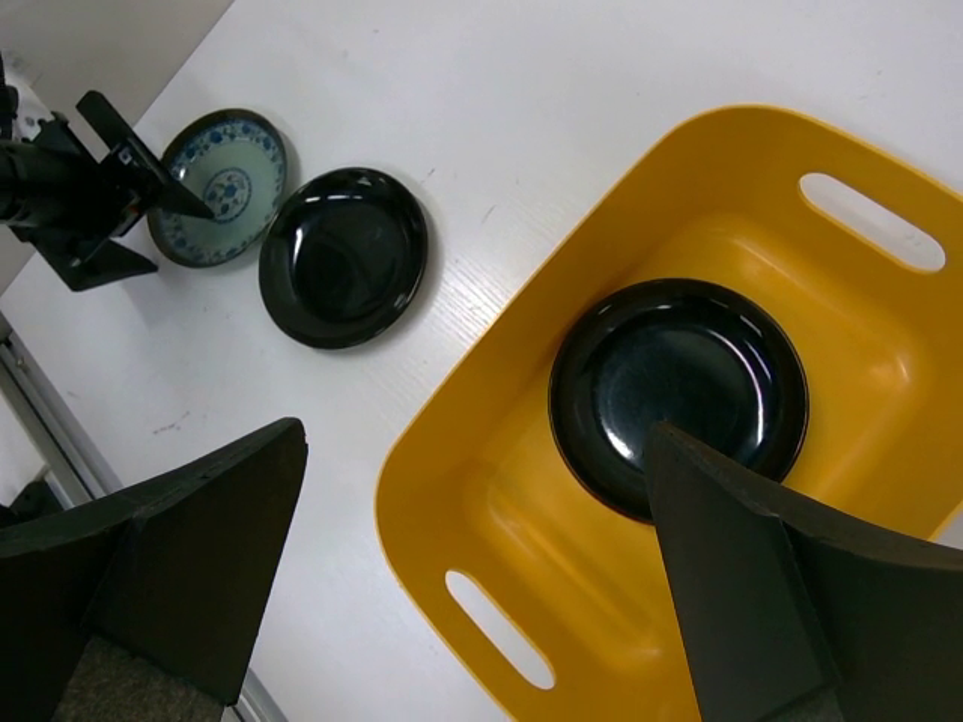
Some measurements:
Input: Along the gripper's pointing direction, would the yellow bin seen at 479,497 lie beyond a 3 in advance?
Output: Yes.
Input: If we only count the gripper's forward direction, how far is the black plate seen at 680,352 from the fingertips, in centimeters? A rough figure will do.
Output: About 15 cm.
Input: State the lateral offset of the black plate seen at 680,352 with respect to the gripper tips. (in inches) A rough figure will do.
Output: Maybe 5 in to the right.
